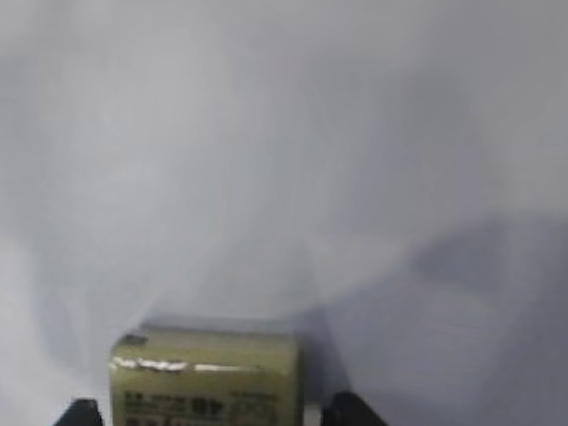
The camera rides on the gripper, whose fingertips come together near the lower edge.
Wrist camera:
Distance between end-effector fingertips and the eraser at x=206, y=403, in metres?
approx 0.016m
